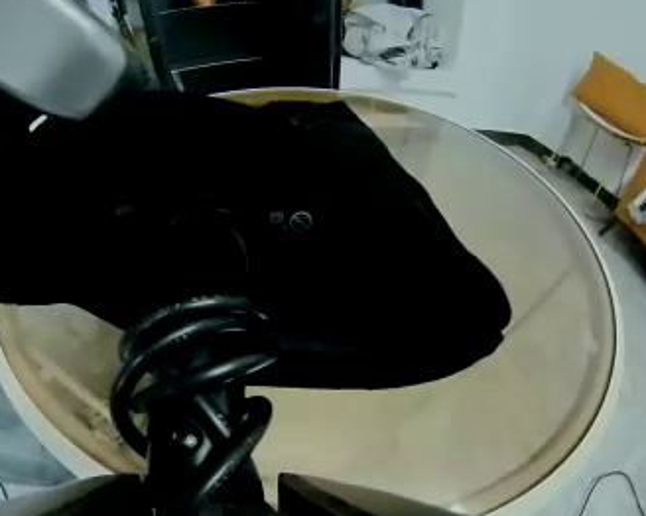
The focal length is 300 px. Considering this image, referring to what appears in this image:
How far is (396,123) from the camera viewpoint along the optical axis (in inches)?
19.41

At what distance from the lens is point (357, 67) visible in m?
1.232

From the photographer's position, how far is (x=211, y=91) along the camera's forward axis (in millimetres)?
706

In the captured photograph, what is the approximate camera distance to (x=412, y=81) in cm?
138.9

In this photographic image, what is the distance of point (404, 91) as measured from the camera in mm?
1407
